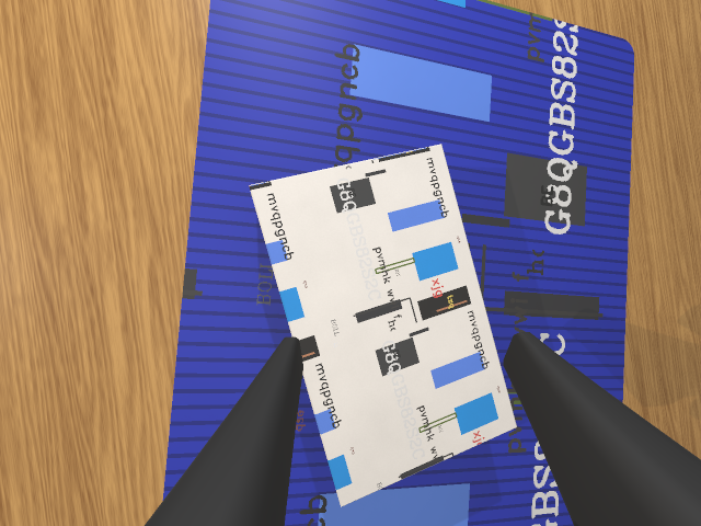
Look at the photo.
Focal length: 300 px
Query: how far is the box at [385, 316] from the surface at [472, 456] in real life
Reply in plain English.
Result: Best guess: 14.1 cm.
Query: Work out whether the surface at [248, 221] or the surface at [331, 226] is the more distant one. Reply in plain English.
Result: Looks like the surface at [248, 221].
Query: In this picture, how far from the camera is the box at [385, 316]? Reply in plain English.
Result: 17.2 cm, roughly.
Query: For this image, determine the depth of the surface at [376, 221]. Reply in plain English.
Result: It's roughly 17.2 cm from the lens.
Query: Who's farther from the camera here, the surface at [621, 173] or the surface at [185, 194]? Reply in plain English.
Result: It's the surface at [621, 173].
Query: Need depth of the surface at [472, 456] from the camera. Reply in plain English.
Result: Maybe 22.1 cm.
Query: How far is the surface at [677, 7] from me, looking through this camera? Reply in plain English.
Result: Around 27.5 cm.
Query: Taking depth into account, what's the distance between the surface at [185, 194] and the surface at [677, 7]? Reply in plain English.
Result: That's roughly 45.2 cm.
